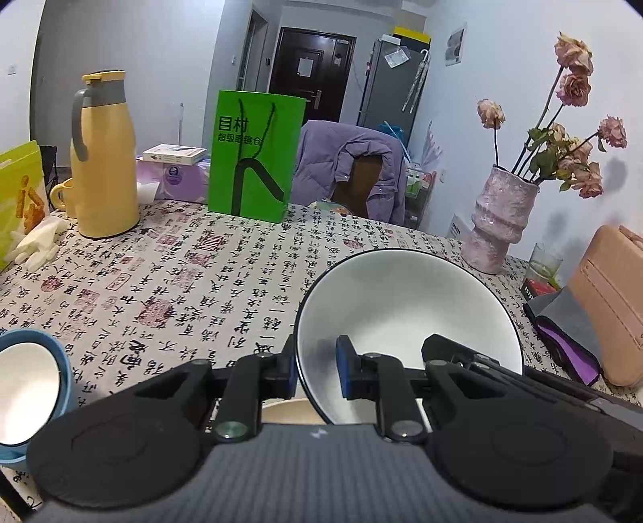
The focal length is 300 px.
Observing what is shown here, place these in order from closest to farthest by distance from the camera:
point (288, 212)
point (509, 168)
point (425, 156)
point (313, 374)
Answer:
point (313, 374) → point (288, 212) → point (509, 168) → point (425, 156)

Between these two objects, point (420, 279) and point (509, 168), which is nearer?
point (420, 279)

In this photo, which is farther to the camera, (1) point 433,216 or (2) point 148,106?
(2) point 148,106

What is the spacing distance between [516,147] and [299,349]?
1.427 meters

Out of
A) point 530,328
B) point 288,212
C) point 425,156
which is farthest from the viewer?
point 425,156

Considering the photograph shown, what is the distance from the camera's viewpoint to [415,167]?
7.209ft

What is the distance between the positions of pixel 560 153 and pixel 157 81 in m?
3.206

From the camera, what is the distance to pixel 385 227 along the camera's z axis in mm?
766

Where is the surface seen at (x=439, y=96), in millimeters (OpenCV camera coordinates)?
(1012, -1449, 2098)

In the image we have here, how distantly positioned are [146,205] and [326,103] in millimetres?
4541

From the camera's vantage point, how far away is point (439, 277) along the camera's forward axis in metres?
0.169

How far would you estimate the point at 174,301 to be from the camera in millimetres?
390

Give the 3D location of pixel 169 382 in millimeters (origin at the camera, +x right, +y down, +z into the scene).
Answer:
(-46, 35, 79)

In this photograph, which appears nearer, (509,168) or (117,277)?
(117,277)

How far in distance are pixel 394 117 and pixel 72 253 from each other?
10.233 feet

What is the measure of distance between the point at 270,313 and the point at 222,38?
3.027 meters

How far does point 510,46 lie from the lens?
3.291ft

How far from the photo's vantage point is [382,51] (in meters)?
2.456

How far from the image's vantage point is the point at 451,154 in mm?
1800

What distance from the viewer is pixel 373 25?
3.548 metres

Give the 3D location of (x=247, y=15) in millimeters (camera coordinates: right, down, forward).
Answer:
(-838, -2904, 2465)

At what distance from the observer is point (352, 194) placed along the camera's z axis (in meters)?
1.294

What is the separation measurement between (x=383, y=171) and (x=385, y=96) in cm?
206.4
